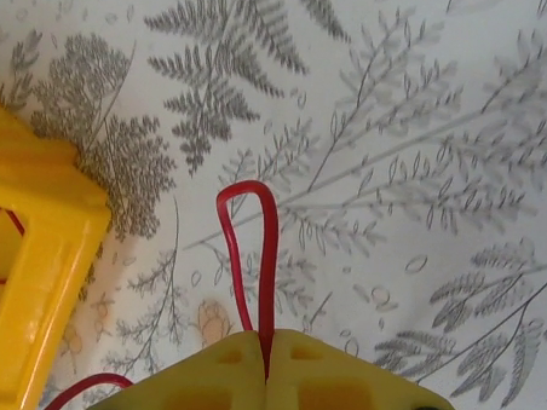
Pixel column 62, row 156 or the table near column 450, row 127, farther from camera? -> pixel column 62, row 156
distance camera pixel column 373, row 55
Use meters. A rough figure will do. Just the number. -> 0.15
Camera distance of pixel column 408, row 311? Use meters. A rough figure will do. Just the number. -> 0.16
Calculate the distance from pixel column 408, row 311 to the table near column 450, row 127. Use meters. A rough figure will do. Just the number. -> 0.06
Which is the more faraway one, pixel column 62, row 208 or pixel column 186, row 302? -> pixel column 186, row 302
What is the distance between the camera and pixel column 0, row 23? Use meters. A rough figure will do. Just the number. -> 0.25
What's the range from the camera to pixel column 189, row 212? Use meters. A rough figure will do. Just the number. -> 0.20
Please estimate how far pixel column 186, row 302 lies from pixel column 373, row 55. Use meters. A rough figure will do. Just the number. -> 0.13
